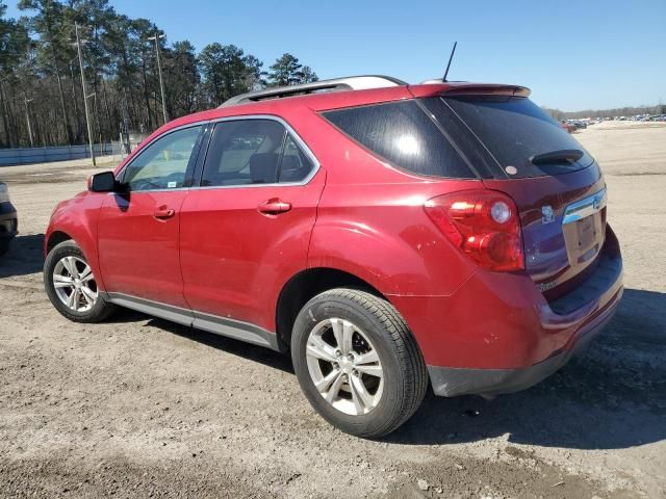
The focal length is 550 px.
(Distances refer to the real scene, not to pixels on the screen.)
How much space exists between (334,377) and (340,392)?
0.13m

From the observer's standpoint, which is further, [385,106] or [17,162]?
[17,162]

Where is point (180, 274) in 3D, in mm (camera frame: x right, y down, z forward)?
(-1028, 172, 3719)

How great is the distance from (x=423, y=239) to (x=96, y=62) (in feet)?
252

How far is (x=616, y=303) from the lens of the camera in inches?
123

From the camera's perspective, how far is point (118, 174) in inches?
172

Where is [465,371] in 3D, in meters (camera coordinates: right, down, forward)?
(0.61, 0.56, 2.53)

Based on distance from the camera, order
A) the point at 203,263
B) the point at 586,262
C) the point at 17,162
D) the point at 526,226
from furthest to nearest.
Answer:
1. the point at 17,162
2. the point at 203,263
3. the point at 586,262
4. the point at 526,226

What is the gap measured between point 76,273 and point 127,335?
753mm

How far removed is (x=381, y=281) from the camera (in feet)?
8.61

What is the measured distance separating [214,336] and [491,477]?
2.61m

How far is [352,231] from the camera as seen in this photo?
8.91 feet

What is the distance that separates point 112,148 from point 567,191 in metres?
59.5

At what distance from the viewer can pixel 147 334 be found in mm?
4566

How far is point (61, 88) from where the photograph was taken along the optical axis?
74.6 m

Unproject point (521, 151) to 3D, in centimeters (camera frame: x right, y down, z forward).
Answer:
(94, -49, 276)

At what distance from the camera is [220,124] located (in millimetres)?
3652

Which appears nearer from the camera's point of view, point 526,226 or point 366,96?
point 526,226

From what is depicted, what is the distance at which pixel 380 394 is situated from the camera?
2.76 m

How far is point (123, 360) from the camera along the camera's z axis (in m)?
4.05

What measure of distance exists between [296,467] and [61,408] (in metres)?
1.61

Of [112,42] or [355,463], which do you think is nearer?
[355,463]

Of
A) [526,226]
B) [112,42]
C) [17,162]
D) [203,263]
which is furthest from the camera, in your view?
[112,42]
